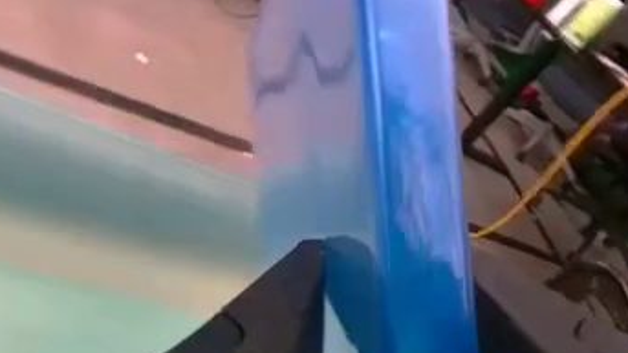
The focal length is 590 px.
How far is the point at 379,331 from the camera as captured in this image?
7.6cm

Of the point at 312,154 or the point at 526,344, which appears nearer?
the point at 526,344

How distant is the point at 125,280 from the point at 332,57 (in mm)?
174

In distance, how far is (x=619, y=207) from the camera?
9.407ft

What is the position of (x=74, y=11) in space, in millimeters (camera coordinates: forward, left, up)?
(1989, 820, 563)

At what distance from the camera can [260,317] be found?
73 mm

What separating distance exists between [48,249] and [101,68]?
70.12 inches

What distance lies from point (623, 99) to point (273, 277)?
2327 millimetres

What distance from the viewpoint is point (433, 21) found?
0.266 ft

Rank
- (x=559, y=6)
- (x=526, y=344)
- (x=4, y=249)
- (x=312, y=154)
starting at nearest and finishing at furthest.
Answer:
1. (x=526, y=344)
2. (x=312, y=154)
3. (x=4, y=249)
4. (x=559, y=6)

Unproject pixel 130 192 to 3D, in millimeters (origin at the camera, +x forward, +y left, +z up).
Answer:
(262, 81, -7)

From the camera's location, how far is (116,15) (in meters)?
2.133

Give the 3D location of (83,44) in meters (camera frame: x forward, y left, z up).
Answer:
(1.894, 0.749, 0.428)

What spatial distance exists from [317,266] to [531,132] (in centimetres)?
401.6

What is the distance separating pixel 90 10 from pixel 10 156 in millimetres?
2023

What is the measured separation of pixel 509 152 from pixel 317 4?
371.5 centimetres

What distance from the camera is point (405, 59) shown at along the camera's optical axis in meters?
0.080

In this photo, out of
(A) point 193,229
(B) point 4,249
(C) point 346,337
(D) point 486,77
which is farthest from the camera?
(D) point 486,77

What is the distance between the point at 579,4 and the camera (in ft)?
7.721

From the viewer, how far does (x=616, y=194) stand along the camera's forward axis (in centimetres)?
286.7

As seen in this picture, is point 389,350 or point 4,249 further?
point 4,249

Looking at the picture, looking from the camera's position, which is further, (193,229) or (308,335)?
(193,229)

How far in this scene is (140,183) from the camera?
0.873 feet
